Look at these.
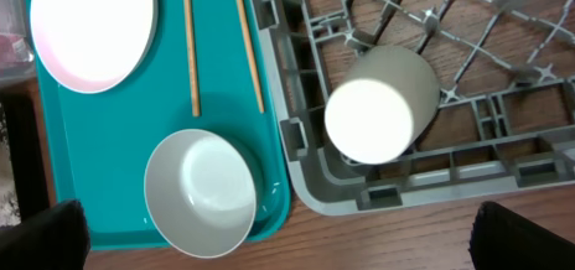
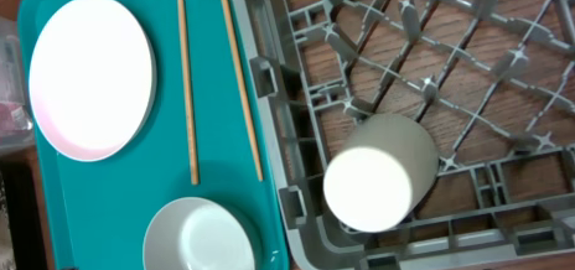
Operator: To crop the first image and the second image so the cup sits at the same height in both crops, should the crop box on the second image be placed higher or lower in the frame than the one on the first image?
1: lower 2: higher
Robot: 1
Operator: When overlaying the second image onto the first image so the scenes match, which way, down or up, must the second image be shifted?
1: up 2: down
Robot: 1
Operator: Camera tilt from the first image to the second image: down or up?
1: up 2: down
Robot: 1
